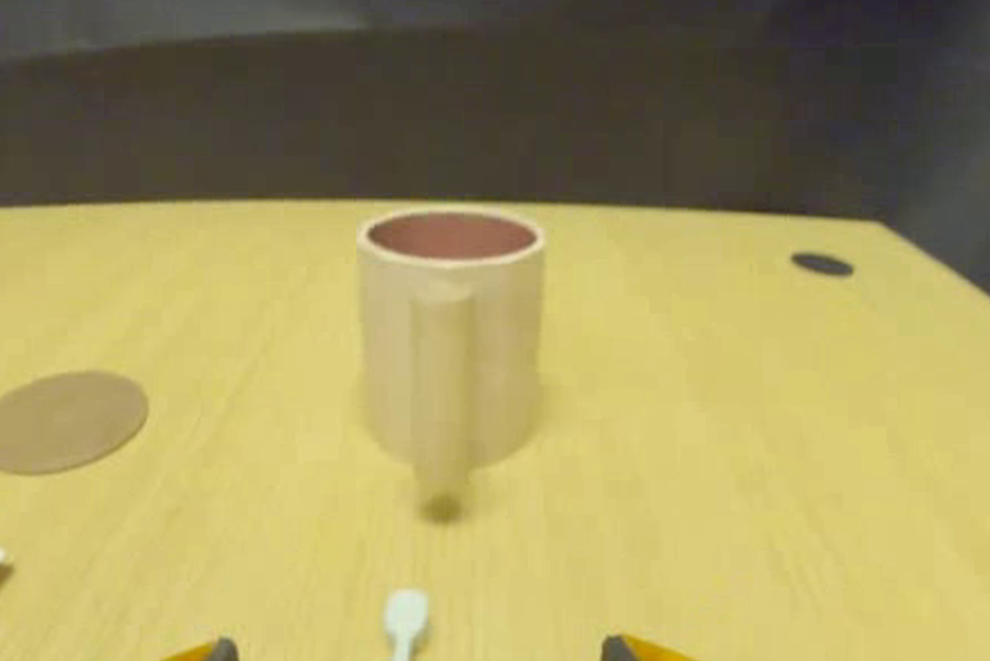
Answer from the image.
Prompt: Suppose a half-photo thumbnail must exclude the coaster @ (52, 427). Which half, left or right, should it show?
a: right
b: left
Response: a

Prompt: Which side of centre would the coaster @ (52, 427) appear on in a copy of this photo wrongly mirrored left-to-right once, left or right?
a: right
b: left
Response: a

